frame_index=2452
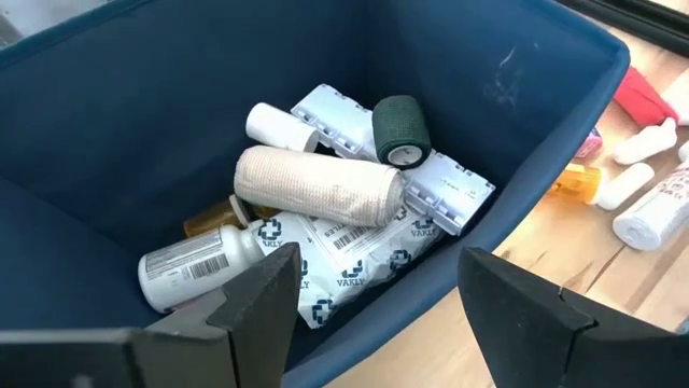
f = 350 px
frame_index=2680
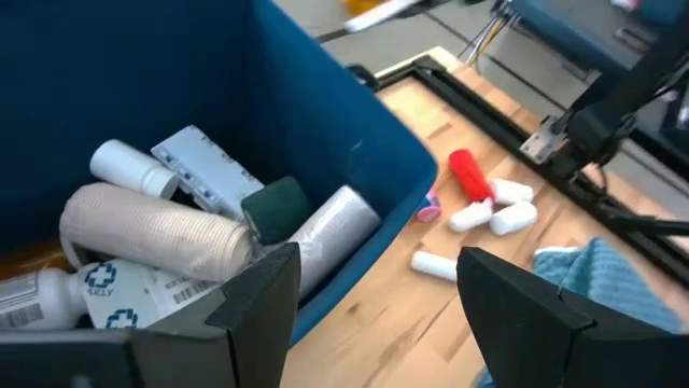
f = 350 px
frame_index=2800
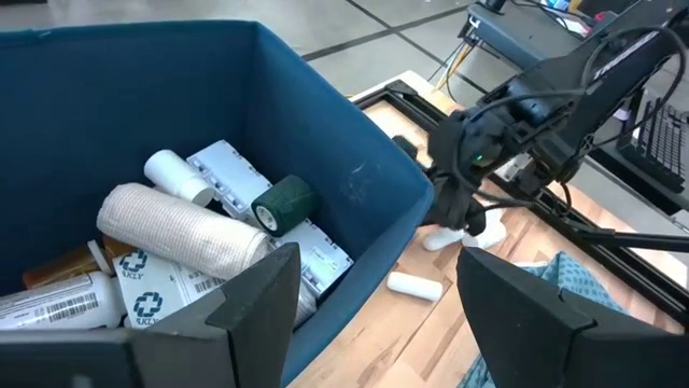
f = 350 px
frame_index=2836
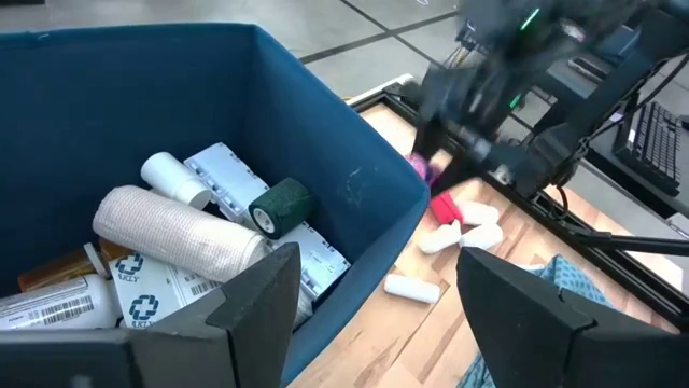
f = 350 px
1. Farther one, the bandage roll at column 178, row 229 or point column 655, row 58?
point column 655, row 58
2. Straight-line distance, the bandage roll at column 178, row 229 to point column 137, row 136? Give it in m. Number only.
0.116
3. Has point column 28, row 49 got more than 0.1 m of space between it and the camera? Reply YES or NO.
YES
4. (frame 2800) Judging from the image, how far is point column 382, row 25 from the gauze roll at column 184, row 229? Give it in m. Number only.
3.188
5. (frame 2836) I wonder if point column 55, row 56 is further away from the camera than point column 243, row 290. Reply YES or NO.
YES
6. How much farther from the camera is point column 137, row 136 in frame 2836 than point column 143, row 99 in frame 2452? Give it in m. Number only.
0.055
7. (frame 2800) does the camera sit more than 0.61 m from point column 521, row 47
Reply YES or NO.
YES
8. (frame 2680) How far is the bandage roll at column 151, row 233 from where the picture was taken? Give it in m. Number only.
0.296
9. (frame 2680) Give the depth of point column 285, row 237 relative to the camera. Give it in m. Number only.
0.328
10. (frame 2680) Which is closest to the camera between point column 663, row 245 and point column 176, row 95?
point column 176, row 95
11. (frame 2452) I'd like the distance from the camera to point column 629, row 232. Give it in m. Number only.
0.396
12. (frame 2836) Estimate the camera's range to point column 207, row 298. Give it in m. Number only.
0.070
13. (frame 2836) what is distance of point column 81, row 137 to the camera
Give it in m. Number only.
0.329
